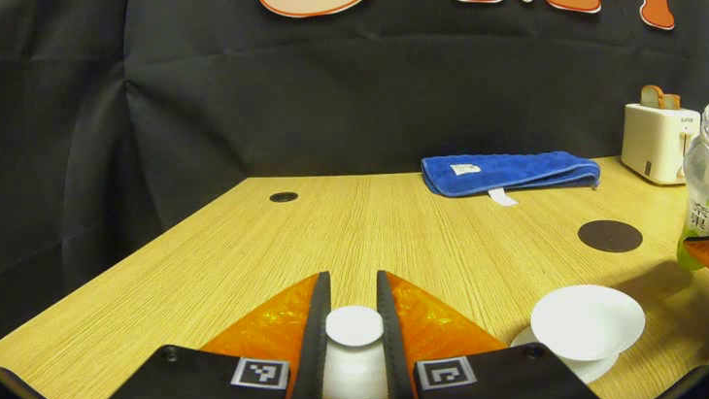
the folded blue towel located at <508, 173> depth (from camera)	55.2 centimeters
pixel <442, 120>-the wooden table located at <309, 237> closer to camera	the wooden table located at <309, 237>
camera-to-white teacup lid located at <354, 325> distance	11.5 centimeters
camera-to-pixel <573, 121> distance	55.3 centimeters
